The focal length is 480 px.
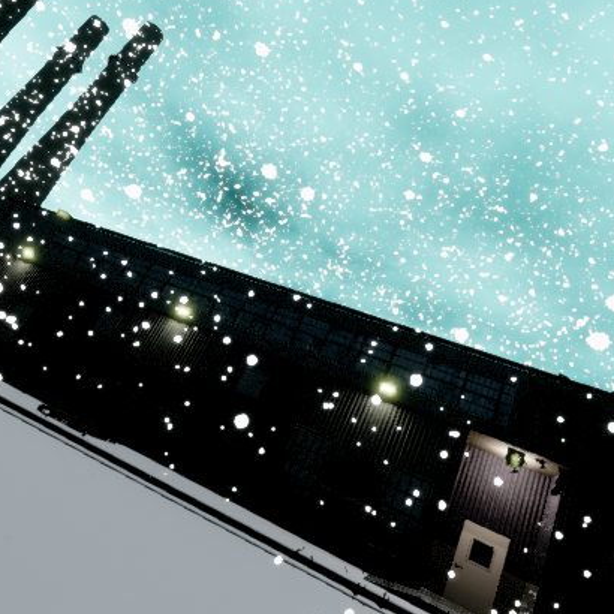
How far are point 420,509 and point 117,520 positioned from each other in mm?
10182

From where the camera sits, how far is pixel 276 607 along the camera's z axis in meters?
7.34

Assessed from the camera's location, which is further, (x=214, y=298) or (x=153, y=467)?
(x=214, y=298)

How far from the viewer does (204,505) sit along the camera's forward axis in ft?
41.8

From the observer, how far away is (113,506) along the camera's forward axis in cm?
884

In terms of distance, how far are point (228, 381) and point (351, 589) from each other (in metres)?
8.93

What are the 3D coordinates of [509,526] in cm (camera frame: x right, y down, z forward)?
(683, 736, 1597)

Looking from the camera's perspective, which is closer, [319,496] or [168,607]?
[168,607]

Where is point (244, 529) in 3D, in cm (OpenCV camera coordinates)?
(-153, 563, 1235)

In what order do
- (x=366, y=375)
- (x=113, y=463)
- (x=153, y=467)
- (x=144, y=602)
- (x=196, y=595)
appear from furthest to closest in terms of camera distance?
(x=366, y=375) > (x=153, y=467) > (x=113, y=463) > (x=196, y=595) > (x=144, y=602)

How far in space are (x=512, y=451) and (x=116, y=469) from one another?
11.7 metres

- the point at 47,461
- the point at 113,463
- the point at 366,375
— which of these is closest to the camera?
the point at 47,461

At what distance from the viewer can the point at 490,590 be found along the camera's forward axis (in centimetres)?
1549

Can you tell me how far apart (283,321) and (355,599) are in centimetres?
1039

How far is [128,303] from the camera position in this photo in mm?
21121

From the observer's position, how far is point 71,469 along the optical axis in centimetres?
1045

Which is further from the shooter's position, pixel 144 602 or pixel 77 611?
pixel 144 602

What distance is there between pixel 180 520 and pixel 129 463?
3.70 m

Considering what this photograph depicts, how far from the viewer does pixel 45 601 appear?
4.17 meters

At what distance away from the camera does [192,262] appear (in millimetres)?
21316

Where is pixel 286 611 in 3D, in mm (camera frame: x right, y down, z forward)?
(-282, 4588, 7354)

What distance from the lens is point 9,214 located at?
2536 centimetres

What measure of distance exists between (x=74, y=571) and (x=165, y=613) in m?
1.03
